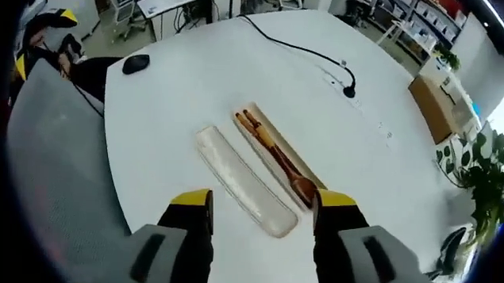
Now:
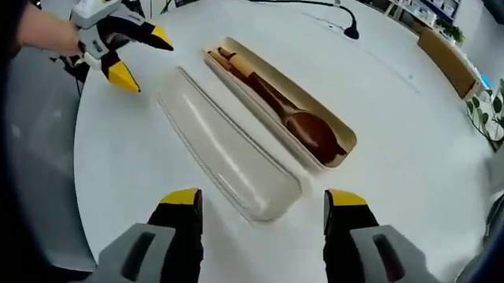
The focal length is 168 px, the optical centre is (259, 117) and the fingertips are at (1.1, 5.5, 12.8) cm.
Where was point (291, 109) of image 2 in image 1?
[297, 175]
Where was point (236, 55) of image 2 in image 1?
[260, 125]
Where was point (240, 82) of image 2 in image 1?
[263, 147]
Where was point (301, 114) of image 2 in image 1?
[302, 179]
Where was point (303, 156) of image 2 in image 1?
[301, 205]
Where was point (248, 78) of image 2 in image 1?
[270, 148]
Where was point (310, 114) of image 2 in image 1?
[308, 180]
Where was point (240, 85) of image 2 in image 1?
[261, 149]
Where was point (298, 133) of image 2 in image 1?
[299, 193]
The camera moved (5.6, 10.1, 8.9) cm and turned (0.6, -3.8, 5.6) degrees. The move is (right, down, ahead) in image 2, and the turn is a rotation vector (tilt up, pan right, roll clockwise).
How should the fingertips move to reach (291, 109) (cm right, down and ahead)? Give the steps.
Match in image 1: (297, 175)
Lens distortion: too large to triangulate
Depth ~ 16.8 cm
Right of the camera = (x - centre x) * depth / focal length = (291 - 259) * 16.8 / 168 = 3.2 cm
Down from the camera = (y - centre y) * depth / focal length = (109 - 117) * 16.8 / 168 = -0.8 cm
Offset = (right, down, depth) - fingertips = (3.2, -0.8, 16.8) - (1.1, 5.5, 12.8) = (2.1, -6.3, 4.0) cm
Is that point where the fingertips would close? no
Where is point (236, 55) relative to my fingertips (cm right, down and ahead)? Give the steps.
Match in image 1: (260, 125)
Lens distortion: small
Without the rotation = (260, 125) rotated by (-0.6, 3.8, -5.6) degrees = (272, 126)
Shift in y = 126 - 55 = 71 px
Pixels from centre = 126 - 117 = 9 px
Depth = (focal length * move down - pixels from centre * move ahead) / shift = (168 * 10.1 - 9 * 8.9) / 71 = (1696.8 - 80.1) / 71 = 1616.7 / 71 = 22.8 cm
Right of the camera ~ -3.3 cm
Down from the camera ~ -8.9 cm
Offset = (right, down, depth) - fingertips = (-3.3, -8.9, 22.8) - (1.1, 5.5, 12.8) = (-4.4, -14.4, 10.0) cm
Is that point where the fingertips would close? no
